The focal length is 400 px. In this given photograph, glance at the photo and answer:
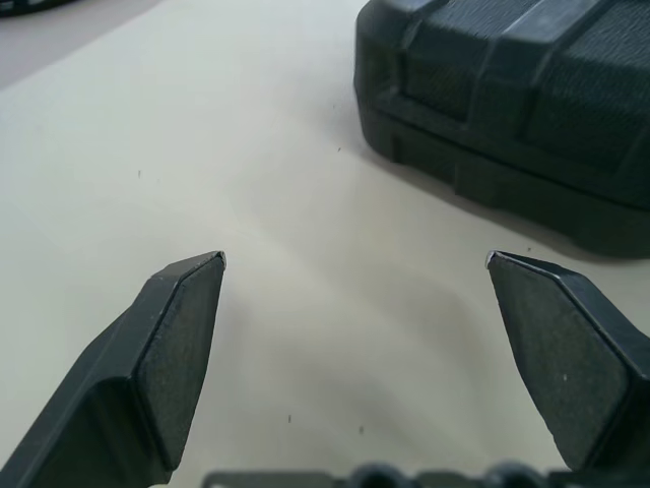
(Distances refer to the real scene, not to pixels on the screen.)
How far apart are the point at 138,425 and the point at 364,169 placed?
0.123m

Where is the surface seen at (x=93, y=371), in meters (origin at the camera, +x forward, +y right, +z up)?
(0.058, -0.034, -0.019)

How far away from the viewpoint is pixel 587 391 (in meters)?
0.065

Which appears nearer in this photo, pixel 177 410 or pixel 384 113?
pixel 177 410

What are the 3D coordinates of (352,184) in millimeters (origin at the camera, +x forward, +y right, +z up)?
(156, 11, 23)

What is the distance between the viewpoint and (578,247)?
0.131 m

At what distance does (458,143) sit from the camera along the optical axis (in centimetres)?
13.8

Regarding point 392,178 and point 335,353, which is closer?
point 335,353

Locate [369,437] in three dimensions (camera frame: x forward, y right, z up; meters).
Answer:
(0.099, 0.011, -0.048)

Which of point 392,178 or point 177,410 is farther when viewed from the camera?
point 392,178

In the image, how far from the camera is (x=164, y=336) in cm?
6.5

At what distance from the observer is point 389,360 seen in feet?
0.361

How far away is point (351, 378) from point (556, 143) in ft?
0.286

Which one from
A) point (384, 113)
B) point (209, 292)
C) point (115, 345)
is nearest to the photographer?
point (115, 345)

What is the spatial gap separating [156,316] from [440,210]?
0.108 metres

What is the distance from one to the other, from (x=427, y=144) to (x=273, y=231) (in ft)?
0.208

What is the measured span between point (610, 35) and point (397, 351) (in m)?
0.103

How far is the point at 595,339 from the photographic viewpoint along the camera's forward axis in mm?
63

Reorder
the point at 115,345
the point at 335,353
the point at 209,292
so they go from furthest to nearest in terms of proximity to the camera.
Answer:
the point at 335,353, the point at 209,292, the point at 115,345

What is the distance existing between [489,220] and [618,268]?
0.041 metres

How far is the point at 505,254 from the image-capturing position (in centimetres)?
9.4

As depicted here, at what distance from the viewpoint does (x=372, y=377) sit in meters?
0.108

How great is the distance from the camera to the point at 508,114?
0.381 ft
